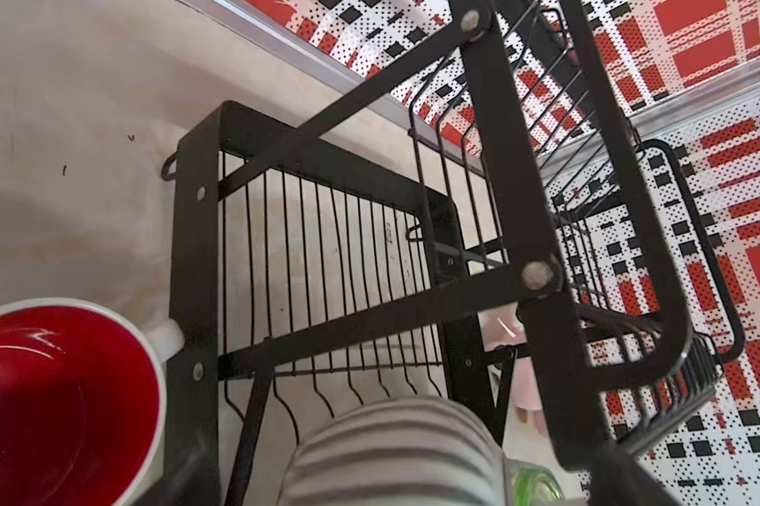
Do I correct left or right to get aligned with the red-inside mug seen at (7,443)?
Easy: left.
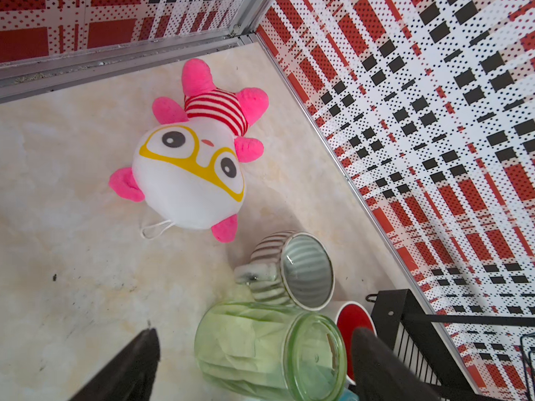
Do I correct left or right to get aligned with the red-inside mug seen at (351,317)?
Easy: right.
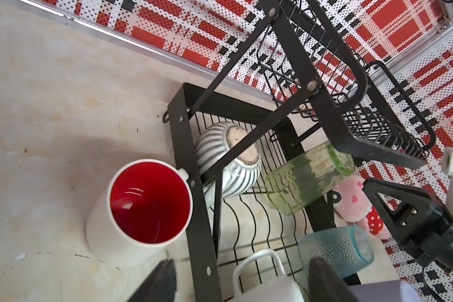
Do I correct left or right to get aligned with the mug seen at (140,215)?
Easy: left.
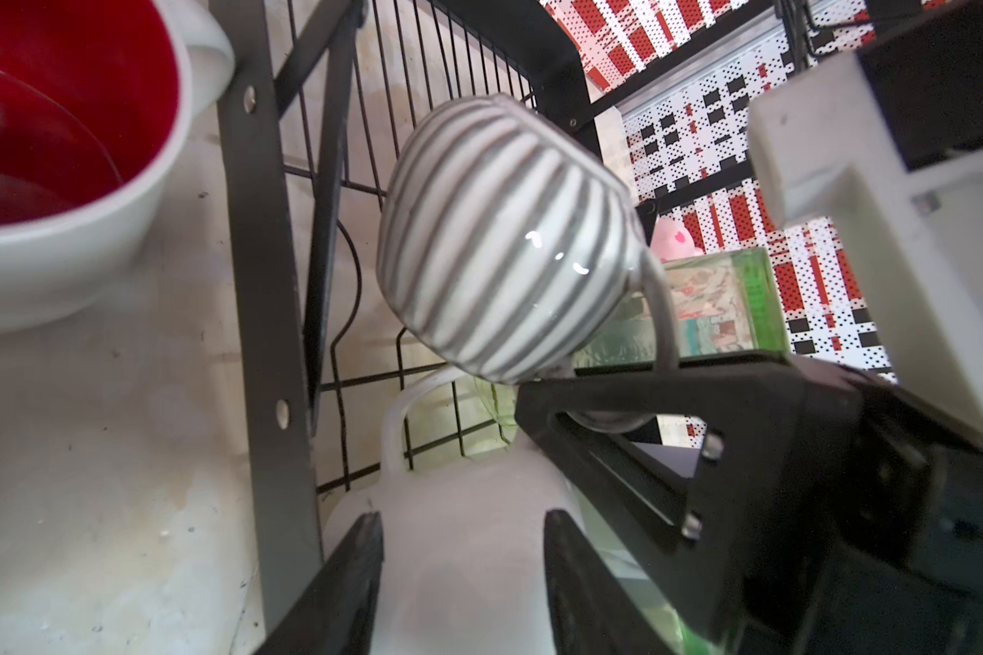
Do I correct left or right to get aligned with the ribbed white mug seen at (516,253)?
Easy: right.
